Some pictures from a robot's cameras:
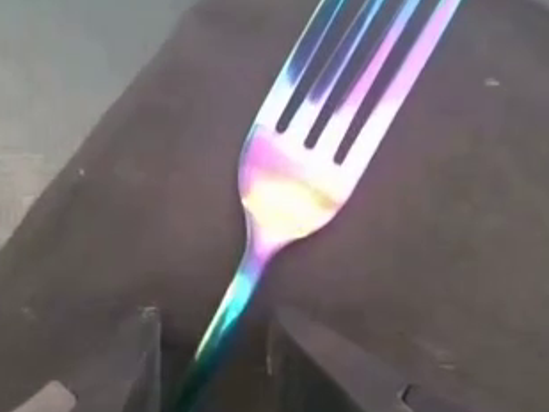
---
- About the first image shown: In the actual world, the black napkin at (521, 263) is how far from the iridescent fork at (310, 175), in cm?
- 4.5 cm.
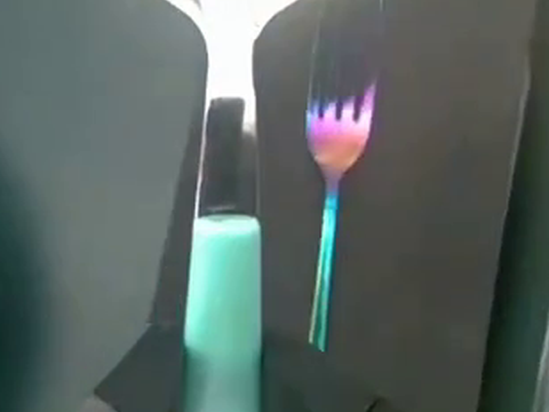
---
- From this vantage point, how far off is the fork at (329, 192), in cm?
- 22.8 cm.
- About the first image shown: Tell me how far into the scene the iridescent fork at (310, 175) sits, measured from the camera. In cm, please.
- 11.8 cm.
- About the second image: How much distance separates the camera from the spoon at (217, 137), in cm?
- 9.8 cm.
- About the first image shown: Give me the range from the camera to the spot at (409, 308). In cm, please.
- 11.6 cm.
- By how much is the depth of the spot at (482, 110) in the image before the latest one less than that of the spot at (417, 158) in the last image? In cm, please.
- 9.8 cm.
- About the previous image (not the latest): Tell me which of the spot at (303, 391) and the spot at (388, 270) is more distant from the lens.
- The spot at (388, 270).
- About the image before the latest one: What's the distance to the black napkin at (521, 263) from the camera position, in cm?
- 12.3 cm.
